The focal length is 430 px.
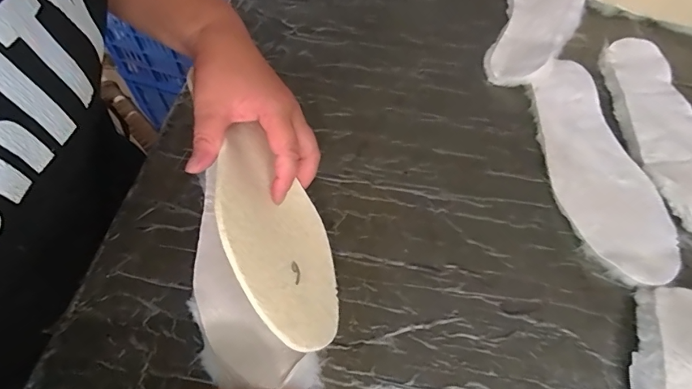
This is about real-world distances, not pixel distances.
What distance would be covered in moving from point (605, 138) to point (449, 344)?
0.922 feet

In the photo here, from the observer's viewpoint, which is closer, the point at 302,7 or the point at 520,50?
the point at 520,50

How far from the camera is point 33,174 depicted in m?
0.238

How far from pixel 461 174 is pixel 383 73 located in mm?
162

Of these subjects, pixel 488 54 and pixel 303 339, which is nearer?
pixel 303 339

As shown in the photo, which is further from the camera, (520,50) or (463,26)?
(463,26)

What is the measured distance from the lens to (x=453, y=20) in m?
0.578

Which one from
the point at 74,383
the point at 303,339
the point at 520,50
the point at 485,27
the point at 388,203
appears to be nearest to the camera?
the point at 303,339

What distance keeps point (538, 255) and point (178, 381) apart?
324mm

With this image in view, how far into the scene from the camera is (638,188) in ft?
1.373

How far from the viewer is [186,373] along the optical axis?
0.332 meters

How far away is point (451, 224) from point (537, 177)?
0.110 m

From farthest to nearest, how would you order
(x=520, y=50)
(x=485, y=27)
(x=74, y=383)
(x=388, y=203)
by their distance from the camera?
(x=485, y=27) → (x=520, y=50) → (x=388, y=203) → (x=74, y=383)

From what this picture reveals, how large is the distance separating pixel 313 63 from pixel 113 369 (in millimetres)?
379

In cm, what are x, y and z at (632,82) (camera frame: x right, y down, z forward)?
(32.6, -12.7, 48.8)

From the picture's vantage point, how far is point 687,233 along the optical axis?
40.5 centimetres

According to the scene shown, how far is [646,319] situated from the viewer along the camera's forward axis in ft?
1.121

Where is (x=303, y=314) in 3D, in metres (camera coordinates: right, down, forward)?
(-0.030, 0.084, 0.301)

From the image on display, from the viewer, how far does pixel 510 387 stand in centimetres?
33.4

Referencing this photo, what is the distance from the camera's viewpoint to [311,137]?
0.359m

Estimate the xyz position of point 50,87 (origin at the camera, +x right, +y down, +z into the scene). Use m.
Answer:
(-0.162, -0.058, 0.235)

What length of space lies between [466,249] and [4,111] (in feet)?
1.140

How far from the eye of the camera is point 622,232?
0.392m
